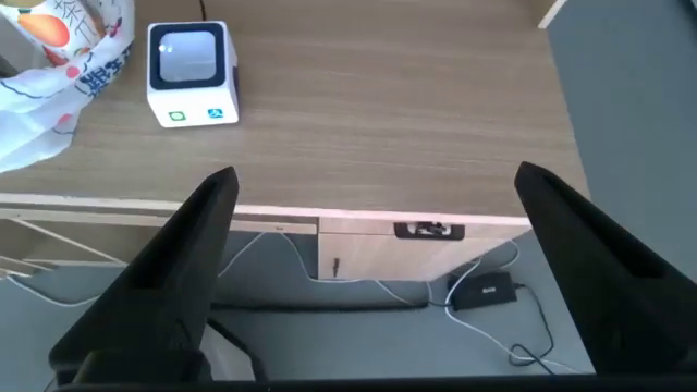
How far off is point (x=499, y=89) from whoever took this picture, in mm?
Estimated at 545mm.
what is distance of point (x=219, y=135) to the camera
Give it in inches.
Its depth is about 18.0in.
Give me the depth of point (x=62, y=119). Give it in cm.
Maybe 40.6cm.
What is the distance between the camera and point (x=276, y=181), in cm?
The depth is 44.0cm.
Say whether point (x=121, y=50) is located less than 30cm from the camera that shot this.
nope
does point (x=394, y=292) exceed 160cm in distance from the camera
nope
